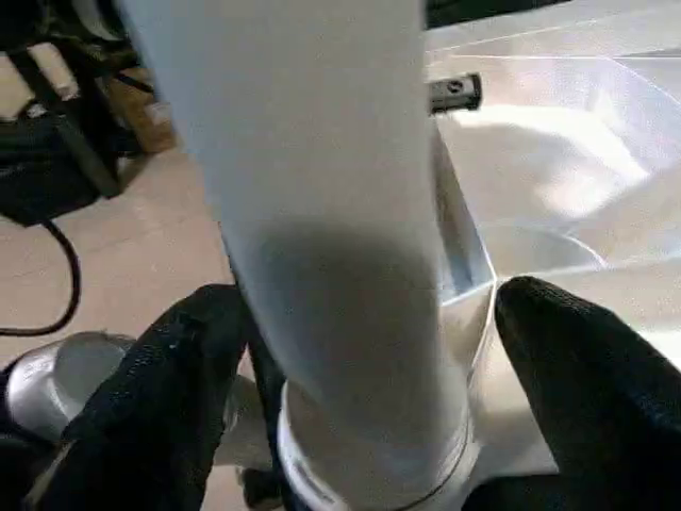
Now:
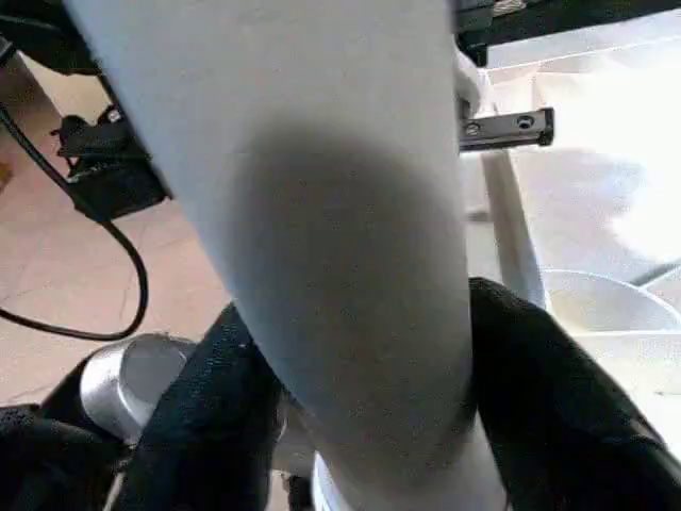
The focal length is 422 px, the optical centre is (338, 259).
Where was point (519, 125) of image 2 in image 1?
[450, 90]
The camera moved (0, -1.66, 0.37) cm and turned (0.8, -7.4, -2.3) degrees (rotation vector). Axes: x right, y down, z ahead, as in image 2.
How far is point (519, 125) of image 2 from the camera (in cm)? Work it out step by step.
Same point in image 1: (450, 90)
Lens distortion: small
Corrected for the turn = (450, 90) rotated by (-0.8, 7.4, 2.3) degrees = (517, 95)
Disparity in y = 95 − 125 = -30 px
Pixels from centre = 95 − 259 = -164 px
Depth = (focal length × move down − pixels from centre × move ahead) ÷ disparity = (422 × (-1.66) − (-164) × 0.37) ÷ (-30) = (-700.52 − (-60.68)) ÷ (-30) = -639.84 ÷ (-30) = 21.3 cm
